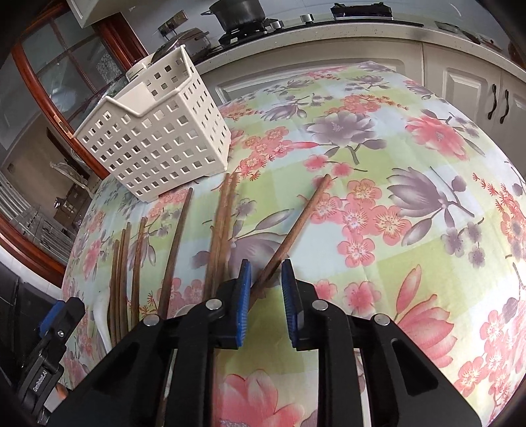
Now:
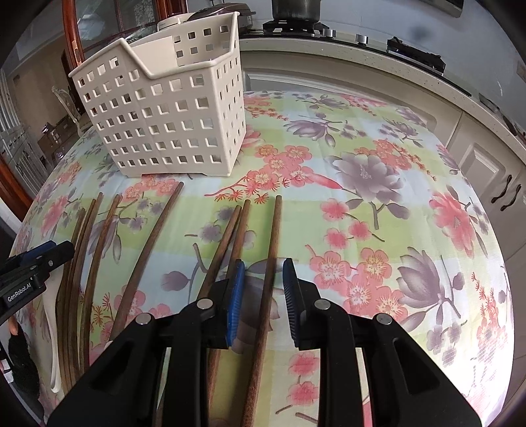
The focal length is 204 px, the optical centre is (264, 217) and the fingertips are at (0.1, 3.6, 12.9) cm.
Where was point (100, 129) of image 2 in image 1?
[113, 170]
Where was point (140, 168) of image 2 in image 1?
[155, 190]
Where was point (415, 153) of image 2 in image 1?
[382, 95]
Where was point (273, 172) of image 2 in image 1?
[259, 154]
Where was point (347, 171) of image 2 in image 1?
[320, 131]
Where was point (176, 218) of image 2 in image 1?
[192, 214]
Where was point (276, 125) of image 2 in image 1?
[255, 119]
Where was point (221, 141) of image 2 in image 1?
[208, 143]
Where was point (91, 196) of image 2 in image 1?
[121, 228]
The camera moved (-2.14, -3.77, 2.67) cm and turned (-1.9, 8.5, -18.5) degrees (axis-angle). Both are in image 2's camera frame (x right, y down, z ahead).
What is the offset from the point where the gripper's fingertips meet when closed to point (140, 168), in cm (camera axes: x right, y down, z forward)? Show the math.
Same point in image 1: (155, 190)
Lens distortion: too large to triangulate
Depth: about 18.6 cm
Right of the camera: about -13.4 cm
Down from the camera: about -5.2 cm
Offset = (right, down, depth) - fingertips = (-13.4, -5.2, 18.6) - (0.1, 3.6, 12.9) = (-13.5, -8.8, 5.7) cm
Between the fingers? no
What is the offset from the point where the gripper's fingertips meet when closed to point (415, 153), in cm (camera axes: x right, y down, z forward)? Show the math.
Same point in image 1: (382, 95)
Lens distortion: too large to triangulate
Depth: about 21.2 cm
Right of the camera: about 20.8 cm
Down from the camera: about -8.8 cm
Offset = (right, down, depth) - fingertips = (20.8, -8.8, 21.2) - (0.1, 3.6, 12.9) = (20.7, -12.4, 8.3) cm
Between the fingers? no
